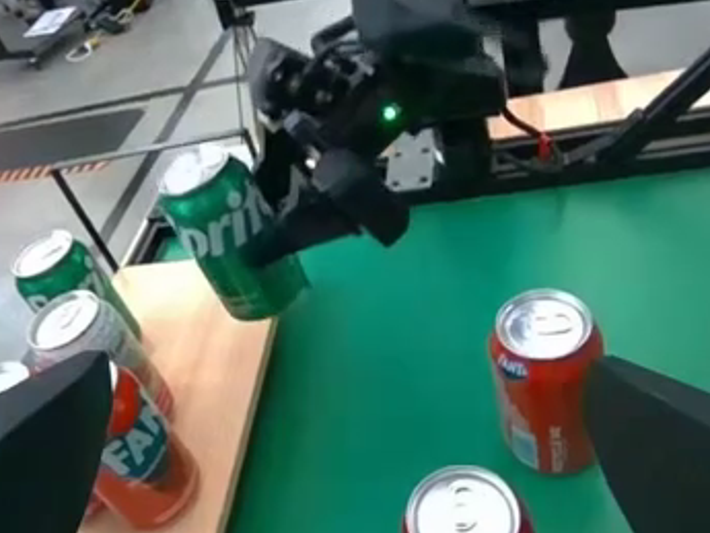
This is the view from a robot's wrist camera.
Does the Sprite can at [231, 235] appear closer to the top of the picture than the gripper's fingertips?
Yes
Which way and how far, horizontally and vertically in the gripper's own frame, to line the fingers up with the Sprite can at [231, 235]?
0.048 m left; 0.075 m down
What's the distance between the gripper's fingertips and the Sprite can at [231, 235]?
Approximately 0.332 m
